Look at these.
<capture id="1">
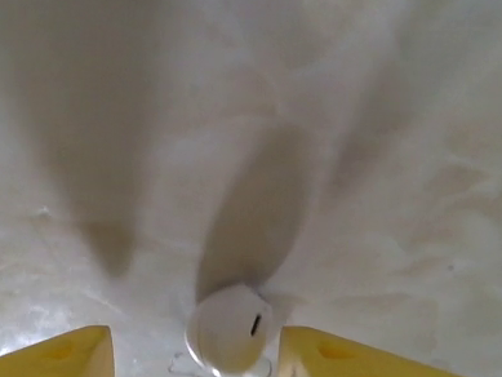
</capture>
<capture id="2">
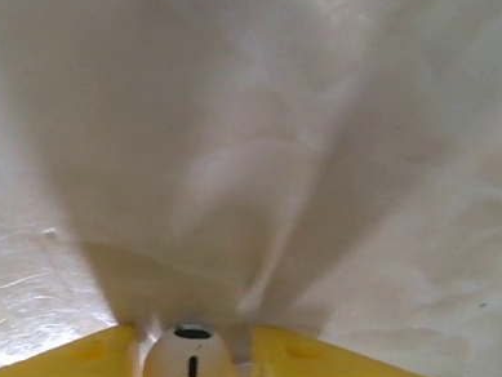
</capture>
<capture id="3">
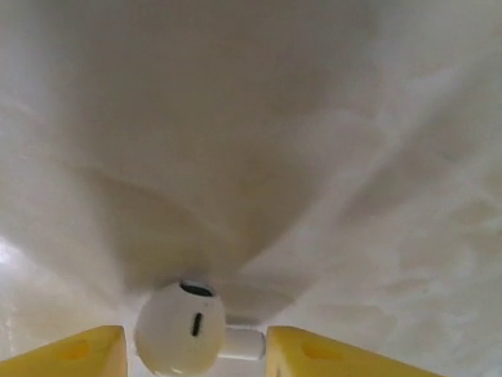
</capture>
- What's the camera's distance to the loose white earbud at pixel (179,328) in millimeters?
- 83 mm
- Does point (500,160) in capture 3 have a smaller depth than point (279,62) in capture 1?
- nope
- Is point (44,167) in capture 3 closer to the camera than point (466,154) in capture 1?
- yep
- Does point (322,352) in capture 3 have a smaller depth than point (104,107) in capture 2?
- nope
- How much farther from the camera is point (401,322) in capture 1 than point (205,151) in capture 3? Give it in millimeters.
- 53 mm
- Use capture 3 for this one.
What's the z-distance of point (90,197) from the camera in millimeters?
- 68 mm
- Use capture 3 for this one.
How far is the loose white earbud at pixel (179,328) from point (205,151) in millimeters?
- 32 mm
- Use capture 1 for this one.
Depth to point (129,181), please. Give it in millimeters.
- 73 mm
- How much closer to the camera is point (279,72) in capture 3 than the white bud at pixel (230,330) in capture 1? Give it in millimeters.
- 34 mm
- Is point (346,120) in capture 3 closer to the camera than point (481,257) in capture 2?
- yep
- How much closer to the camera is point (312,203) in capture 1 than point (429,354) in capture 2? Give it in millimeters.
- 27 mm
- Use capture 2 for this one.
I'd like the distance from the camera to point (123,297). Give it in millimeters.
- 83 mm
